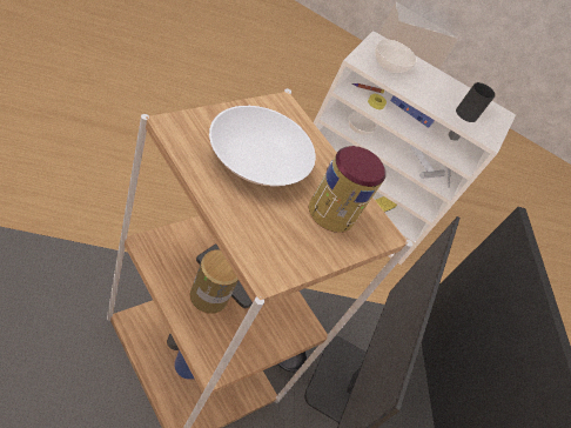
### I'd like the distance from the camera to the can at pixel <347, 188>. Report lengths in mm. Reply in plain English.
The camera is 785 millimetres from the can at pixel <347, 188>.

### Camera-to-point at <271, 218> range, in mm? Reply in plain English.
I'd estimate 832 millimetres.

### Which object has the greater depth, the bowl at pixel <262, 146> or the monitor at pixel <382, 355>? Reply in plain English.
My answer is the monitor.

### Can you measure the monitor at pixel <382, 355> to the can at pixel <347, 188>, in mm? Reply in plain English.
About 584 millimetres.

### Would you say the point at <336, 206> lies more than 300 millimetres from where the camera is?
Yes.

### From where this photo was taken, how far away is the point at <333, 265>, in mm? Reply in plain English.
813 millimetres or so.

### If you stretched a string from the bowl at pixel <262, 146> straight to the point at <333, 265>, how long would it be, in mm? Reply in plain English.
I get 230 millimetres.

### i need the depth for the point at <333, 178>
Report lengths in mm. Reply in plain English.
795 millimetres.

